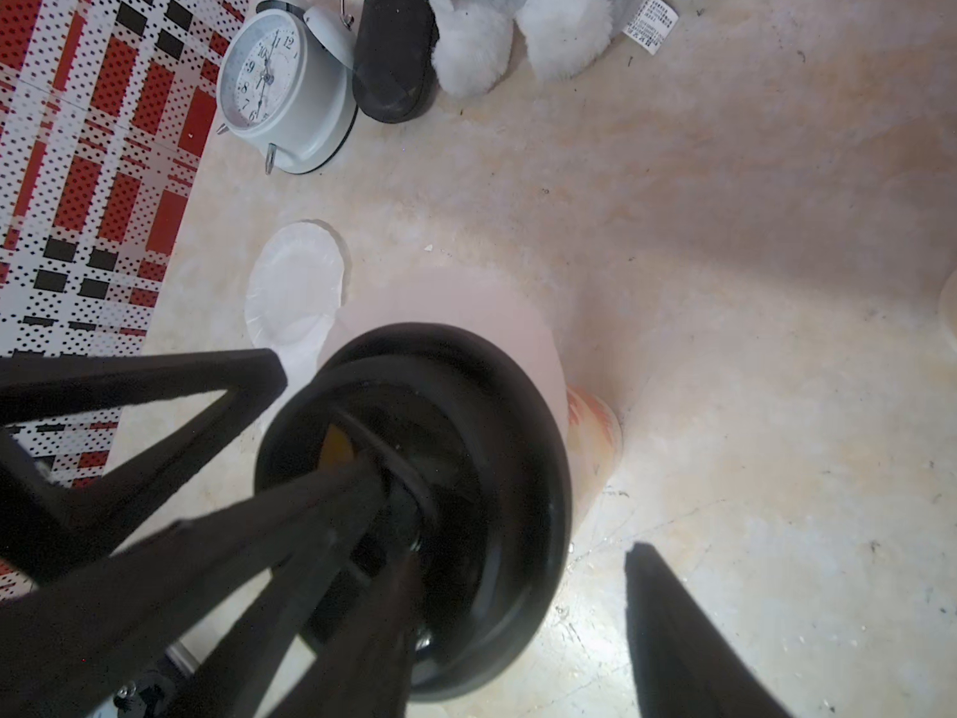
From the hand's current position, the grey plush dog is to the right.
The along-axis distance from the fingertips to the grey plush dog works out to 9.8 inches.
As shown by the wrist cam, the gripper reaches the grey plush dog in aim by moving up.
